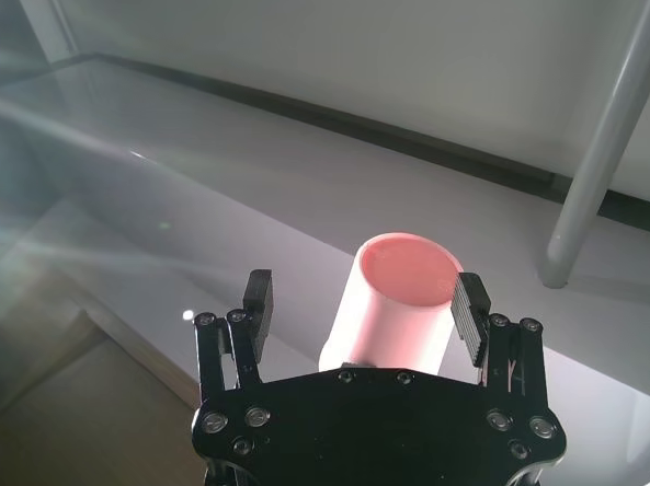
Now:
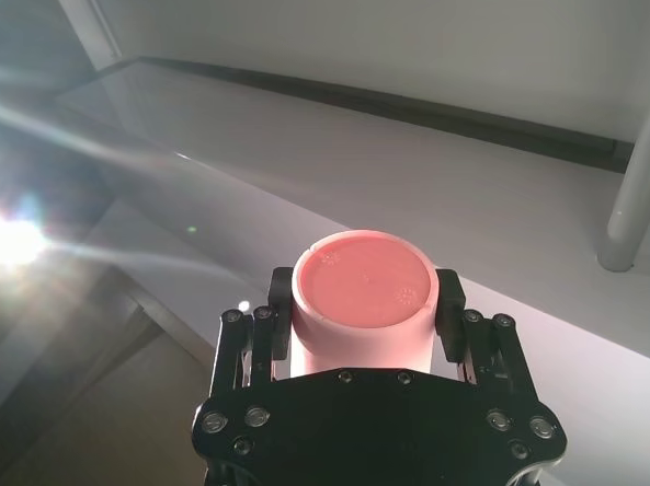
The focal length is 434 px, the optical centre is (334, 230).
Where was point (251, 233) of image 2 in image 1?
[212, 240]
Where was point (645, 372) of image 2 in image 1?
[575, 375]
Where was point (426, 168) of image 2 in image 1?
[388, 186]
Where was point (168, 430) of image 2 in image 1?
[110, 440]
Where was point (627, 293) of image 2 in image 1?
[562, 307]
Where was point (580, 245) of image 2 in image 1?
[523, 264]
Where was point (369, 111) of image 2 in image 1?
[334, 129]
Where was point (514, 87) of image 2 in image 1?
[471, 118]
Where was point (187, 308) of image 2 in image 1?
[137, 313]
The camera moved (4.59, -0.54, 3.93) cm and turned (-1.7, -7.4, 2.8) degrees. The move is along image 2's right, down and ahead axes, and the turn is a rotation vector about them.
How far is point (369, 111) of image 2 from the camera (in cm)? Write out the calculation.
Same point in image 1: (334, 129)
Lens distortion: small
With the camera's turn undone = (334, 129) rotated by (1.7, 7.4, -2.8) degrees = (385, 113)
Shift in x = 385 - 369 = 16 px
Pixels from centre = 385 - 334 = 51 px
Depth = (focal length · move right - pixels from centre · move ahead) / shift = (434 · 4.59 - 51 · 3.93) / 16 = (1992.06 - 200.43) / 16 = 1791.63 / 16 = 112.0 cm
